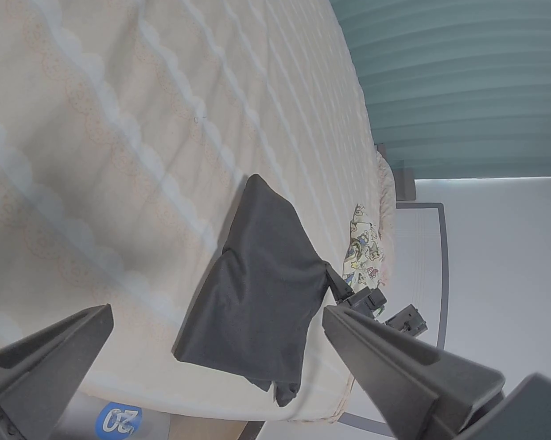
The surface at (306, 46) sits 45.2 centimetres from the camera.
Seen from the camera, the surface at (369, 254) lies at a depth of 76.8 centimetres.
From where the picture was taken, the surface at (199, 186) is about 19.3 centimetres away.
